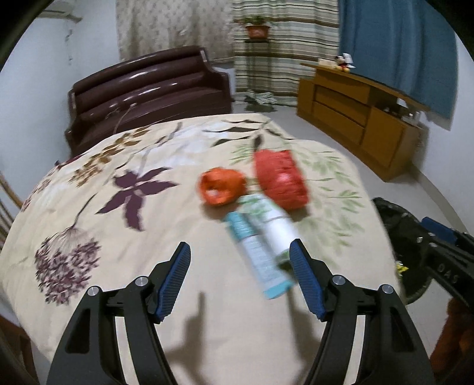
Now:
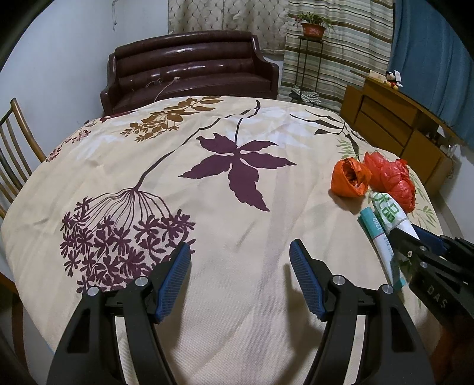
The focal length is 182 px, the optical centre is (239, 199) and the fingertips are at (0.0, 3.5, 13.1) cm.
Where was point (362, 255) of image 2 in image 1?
[217, 261]
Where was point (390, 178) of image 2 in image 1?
[266, 176]
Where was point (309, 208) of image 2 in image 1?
[176, 222]
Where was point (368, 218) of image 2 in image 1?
[234, 222]
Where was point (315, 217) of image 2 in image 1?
[179, 230]
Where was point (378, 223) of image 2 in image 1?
[247, 226]
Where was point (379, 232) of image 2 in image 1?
[246, 235]
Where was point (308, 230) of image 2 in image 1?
[169, 242]
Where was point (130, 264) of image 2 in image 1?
[68, 278]
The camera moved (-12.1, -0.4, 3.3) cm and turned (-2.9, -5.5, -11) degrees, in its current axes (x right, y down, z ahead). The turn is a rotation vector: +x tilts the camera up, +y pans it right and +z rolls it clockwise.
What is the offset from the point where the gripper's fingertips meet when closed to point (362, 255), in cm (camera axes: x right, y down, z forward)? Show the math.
Match in image 1: (217, 261)
Lens distortion: too large to triangulate
Estimated depth ≈ 13.1 cm
Right of the camera ≈ 11.0 cm
Down from the camera ≈ 5.1 cm
Offset = (right, down, depth) - fingertips = (11.0, 5.1, 13.1) - (0.0, 3.5, 13.1) = (11.0, 1.6, 0.0) cm
Would the fingertips close on that exact spot? no
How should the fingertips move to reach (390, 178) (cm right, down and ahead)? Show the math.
Match in image 1: (266, 176)
Lens distortion: too large to triangulate
Estimated depth ≈ 15.5 cm
Right of the camera ≈ 17.4 cm
Down from the camera ≈ -2.4 cm
Offset = (right, down, depth) - fingertips = (17.4, -2.4, 15.5) - (0.0, 3.5, 13.1) = (17.4, -5.9, 2.4) cm
Would the fingertips close on that exact spot? no
